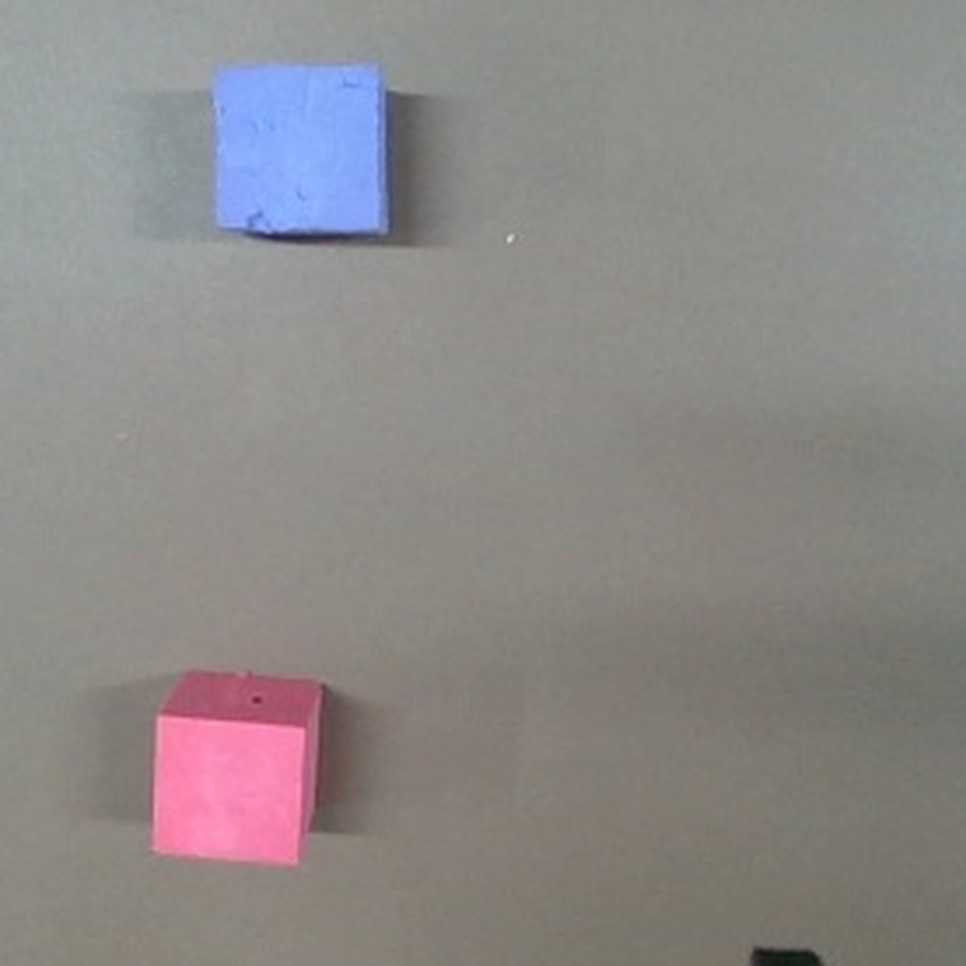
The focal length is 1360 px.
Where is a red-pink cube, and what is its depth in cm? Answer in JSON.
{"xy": [232, 775], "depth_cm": 54.2}
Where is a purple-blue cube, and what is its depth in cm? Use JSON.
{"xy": [295, 127], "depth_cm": 49.7}
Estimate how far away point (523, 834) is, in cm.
60.5
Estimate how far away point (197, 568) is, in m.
0.587
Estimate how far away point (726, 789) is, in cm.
60.0
